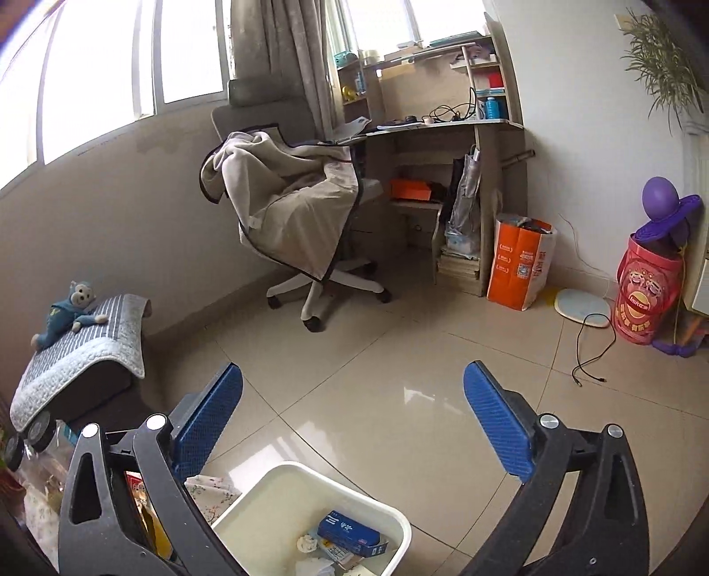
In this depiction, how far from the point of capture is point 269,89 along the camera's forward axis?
102.3 cm

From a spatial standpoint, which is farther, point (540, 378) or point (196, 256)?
point (196, 256)

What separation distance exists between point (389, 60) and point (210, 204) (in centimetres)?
118.6

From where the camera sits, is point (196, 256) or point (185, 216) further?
point (196, 256)

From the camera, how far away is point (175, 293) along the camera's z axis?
1.087 meters

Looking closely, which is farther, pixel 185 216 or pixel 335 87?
pixel 335 87

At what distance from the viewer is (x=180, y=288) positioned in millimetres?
1102

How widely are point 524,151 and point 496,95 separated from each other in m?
0.274

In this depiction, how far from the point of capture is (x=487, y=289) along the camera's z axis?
1.057m

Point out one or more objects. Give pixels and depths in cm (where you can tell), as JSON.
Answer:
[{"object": "blanket", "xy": [293, 213], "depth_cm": 79.0}, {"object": "blue box", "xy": [350, 534]}, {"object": "red tub", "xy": [647, 293]}, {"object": "desk", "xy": [443, 129]}, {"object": "cable", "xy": [582, 348]}, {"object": "orange bag", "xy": [519, 262], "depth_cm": 86.4}]

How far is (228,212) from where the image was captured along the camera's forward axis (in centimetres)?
119.3

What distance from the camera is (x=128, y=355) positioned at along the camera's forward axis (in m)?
0.525

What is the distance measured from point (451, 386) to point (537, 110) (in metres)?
1.103

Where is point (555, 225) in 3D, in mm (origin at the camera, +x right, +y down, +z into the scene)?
(858, -274, 913)

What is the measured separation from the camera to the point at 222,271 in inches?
48.94

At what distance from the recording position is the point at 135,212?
0.864 metres

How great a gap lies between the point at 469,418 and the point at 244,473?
0.598m

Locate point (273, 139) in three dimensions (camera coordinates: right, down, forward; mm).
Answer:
(-314, -583, 914)
